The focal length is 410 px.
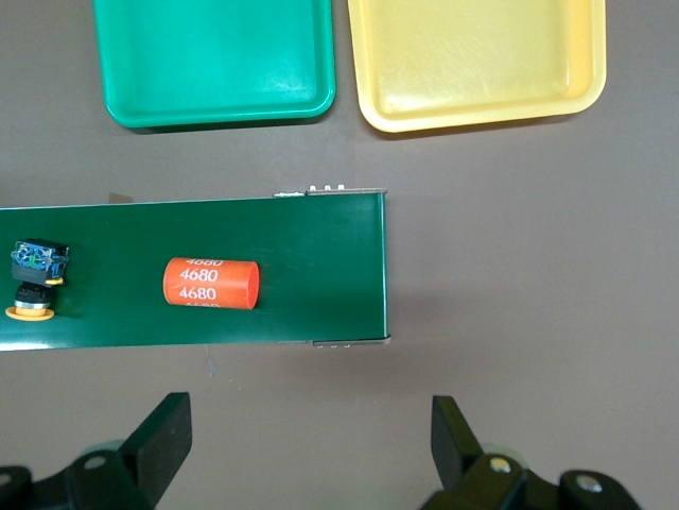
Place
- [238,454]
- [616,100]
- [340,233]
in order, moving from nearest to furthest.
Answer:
[340,233]
[616,100]
[238,454]

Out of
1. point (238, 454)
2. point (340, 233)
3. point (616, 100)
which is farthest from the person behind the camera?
point (238, 454)

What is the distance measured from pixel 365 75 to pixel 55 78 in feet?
1.17

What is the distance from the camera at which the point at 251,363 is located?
501 millimetres

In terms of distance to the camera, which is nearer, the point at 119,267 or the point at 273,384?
the point at 119,267

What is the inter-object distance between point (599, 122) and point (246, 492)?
61.6 centimetres

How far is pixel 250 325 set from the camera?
1.395 feet

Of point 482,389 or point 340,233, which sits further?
point 482,389

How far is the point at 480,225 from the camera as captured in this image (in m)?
0.48

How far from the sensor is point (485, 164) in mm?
469

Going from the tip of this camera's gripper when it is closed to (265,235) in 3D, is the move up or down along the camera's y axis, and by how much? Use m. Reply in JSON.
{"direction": "up", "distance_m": 0.081}

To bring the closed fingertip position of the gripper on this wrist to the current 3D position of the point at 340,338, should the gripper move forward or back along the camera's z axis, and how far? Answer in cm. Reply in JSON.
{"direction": "forward", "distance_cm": 26.3}

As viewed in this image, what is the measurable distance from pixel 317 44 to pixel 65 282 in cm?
37.1

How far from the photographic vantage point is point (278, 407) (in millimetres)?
506

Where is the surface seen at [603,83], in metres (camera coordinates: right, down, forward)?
(0.278, -0.184, 0.432)

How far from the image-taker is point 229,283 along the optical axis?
394 millimetres

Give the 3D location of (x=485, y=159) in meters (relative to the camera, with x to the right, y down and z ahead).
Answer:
(0.164, -0.111, 0.468)

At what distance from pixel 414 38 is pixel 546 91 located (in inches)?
6.34

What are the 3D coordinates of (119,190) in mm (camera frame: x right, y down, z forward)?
(-263, -78, 481)

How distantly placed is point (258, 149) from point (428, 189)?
20.1 cm

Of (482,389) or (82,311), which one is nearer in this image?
(82,311)

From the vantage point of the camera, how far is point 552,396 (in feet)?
1.64

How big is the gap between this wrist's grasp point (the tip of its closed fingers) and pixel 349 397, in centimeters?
35.8

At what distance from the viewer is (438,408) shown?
0.450ft

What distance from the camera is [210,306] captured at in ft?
1.35

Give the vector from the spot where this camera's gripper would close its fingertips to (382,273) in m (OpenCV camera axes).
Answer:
(0.052, -0.042, 0.259)

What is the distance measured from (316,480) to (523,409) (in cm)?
27.3
